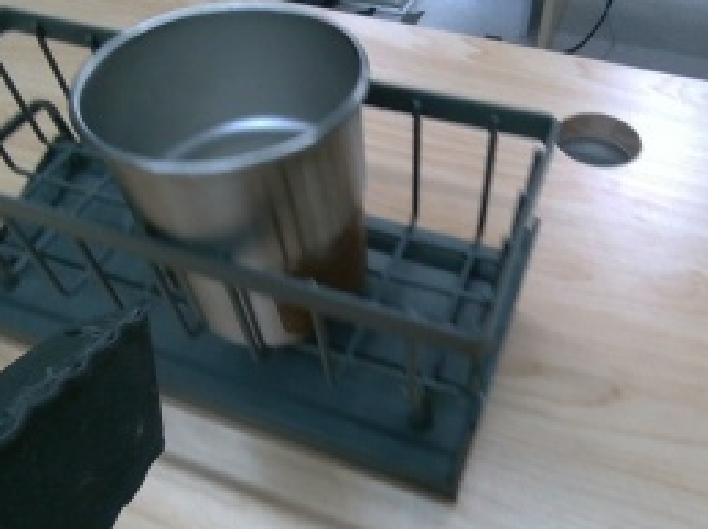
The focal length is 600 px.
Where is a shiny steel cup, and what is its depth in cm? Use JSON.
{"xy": [218, 97], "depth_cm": 19.6}
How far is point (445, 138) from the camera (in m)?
0.348
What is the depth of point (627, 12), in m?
1.798
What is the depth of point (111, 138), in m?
0.167
